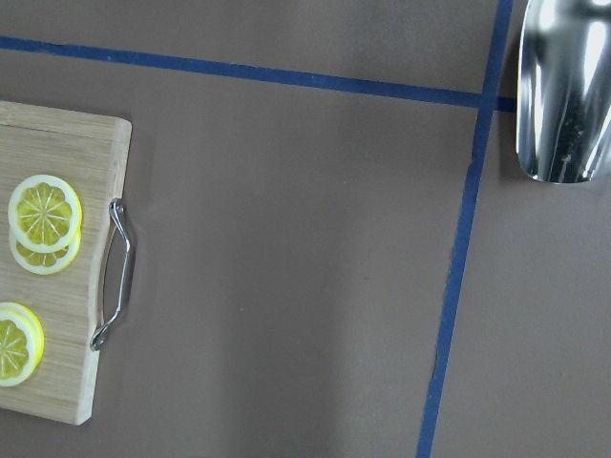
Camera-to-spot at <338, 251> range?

13in

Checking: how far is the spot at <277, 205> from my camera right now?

13in

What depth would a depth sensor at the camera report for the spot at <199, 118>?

13in

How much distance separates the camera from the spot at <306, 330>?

13in

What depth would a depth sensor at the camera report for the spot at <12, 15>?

14in

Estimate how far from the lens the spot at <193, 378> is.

14in

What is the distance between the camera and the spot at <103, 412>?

14in

